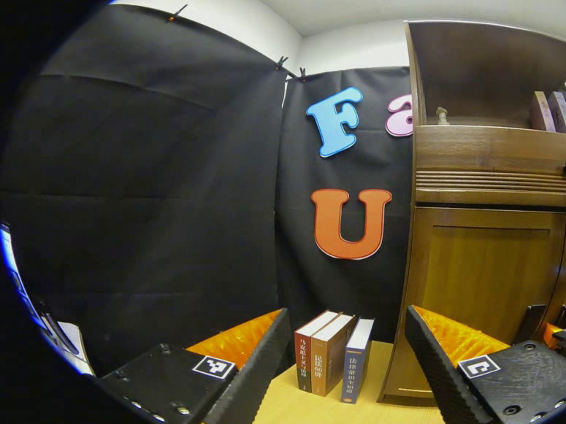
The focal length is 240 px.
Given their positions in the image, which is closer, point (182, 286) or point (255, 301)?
point (182, 286)

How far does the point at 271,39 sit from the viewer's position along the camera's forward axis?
1.475m

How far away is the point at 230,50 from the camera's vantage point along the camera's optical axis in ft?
2.357

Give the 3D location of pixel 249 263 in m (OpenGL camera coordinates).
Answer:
(-0.129, -0.208, -0.824)

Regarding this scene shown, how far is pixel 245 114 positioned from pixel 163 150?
1.150ft

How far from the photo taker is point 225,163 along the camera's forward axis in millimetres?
776

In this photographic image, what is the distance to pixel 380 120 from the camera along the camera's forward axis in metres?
0.808

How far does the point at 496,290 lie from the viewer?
230 mm

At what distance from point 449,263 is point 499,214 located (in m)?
0.116

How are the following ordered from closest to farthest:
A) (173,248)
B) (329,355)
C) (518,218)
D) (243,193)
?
(518,218)
(329,355)
(173,248)
(243,193)

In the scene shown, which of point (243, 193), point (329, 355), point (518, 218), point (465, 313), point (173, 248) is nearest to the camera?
point (518, 218)

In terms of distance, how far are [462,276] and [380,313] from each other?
630 mm

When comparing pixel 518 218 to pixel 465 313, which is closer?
pixel 518 218

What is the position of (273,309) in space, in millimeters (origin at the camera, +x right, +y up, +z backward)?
(-62, -440, -870)

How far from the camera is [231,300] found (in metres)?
0.763

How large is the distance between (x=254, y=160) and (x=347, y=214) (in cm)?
42.2

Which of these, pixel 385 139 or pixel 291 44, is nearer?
pixel 385 139

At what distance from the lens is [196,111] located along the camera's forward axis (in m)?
0.687

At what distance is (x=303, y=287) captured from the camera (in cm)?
95.6

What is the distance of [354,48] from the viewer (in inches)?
54.47

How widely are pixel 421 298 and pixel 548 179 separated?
30.8 cm

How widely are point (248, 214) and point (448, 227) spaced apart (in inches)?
26.01

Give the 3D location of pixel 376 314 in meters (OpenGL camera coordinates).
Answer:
(0.342, -0.473, -0.792)
